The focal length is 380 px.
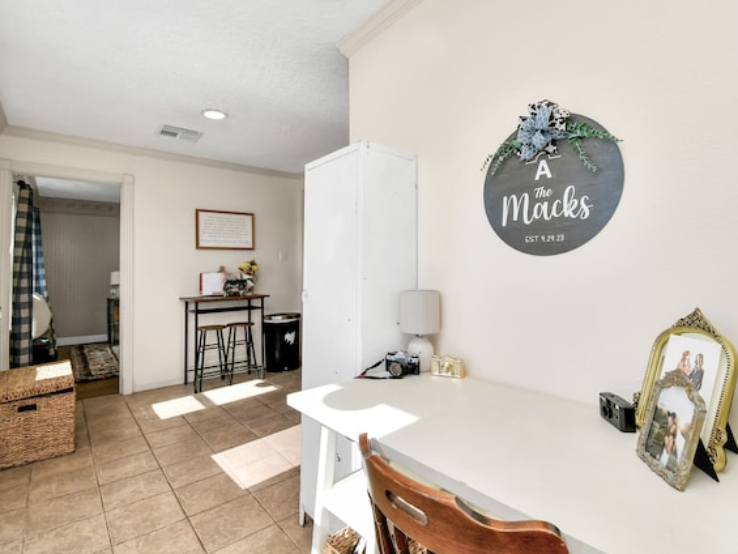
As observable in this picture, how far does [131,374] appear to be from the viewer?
396cm

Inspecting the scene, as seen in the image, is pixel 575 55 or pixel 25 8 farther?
pixel 25 8

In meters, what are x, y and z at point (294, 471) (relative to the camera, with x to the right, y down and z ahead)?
(-0.47, 1.22, 2.41)

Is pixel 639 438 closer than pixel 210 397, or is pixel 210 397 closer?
pixel 639 438

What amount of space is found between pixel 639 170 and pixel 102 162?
14.5 feet

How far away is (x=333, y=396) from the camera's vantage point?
1.35 meters

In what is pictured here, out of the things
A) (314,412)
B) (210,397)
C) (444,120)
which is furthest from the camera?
(210,397)

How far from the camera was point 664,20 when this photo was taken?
1085 mm

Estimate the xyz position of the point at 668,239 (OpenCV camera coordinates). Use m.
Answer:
(0.86, -0.11, 1.07)

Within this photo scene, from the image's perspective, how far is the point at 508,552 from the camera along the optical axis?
60 centimetres

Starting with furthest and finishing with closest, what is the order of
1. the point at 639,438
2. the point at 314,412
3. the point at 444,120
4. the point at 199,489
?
the point at 199,489
the point at 444,120
the point at 314,412
the point at 639,438

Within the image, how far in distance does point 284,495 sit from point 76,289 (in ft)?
20.8

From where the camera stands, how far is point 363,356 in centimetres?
167

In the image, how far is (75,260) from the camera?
6519mm

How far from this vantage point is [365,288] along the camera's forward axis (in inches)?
65.7

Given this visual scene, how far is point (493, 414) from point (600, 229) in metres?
0.68

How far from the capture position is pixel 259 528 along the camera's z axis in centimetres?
189

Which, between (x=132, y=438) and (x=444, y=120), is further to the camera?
(x=132, y=438)

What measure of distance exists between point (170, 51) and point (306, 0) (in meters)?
0.95

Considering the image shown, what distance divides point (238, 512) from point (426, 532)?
1706 mm

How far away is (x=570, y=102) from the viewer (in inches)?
50.9

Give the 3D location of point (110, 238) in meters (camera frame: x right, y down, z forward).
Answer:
(-4.51, -0.67, 6.78)

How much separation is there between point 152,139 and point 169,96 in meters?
1.11
